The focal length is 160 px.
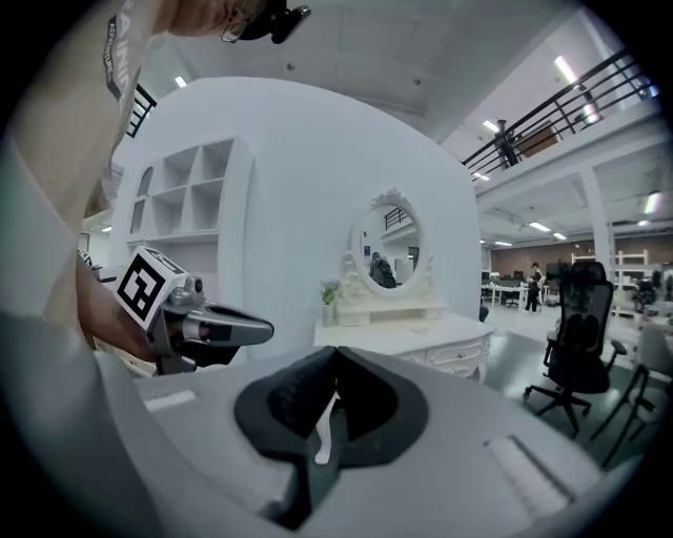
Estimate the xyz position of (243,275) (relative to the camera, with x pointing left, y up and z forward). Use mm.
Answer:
(611, -50, 975)

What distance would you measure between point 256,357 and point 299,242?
2.880 ft

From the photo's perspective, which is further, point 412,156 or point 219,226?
point 412,156

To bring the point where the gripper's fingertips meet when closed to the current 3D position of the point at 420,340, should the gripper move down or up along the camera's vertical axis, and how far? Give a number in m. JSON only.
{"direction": "down", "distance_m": 0.279}

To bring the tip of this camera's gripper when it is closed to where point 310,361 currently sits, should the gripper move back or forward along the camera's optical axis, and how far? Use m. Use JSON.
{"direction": "back", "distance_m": 0.023}

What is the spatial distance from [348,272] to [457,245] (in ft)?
3.00

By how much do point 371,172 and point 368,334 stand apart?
1.06 m

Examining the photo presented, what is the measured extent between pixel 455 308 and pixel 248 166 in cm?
188.7

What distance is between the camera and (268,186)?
3.256ft

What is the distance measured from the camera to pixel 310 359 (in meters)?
0.09

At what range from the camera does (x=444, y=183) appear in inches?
42.13

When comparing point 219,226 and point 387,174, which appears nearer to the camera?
point 219,226

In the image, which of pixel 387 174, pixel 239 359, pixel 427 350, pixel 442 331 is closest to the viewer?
pixel 427 350

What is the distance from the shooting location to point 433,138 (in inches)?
120.15

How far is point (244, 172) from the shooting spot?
0.90 metres

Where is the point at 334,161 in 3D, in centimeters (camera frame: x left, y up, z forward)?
(-0.1, 77.0, 101.0)

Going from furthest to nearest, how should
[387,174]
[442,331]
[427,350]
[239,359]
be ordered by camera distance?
[387,174], [239,359], [442,331], [427,350]

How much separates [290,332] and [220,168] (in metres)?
1.30

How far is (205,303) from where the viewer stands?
7.26 inches

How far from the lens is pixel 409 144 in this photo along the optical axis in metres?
1.05

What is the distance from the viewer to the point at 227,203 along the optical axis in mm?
764

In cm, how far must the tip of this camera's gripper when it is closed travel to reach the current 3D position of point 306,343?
102.0

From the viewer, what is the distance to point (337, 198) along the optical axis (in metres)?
1.01

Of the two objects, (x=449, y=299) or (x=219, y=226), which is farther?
(x=449, y=299)

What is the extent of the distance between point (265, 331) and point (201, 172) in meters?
1.23

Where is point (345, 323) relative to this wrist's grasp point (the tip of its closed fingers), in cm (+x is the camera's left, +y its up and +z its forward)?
(-6.6, -25.3, 74.9)

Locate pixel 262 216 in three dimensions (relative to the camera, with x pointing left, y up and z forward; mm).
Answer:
(490, 348, 989)
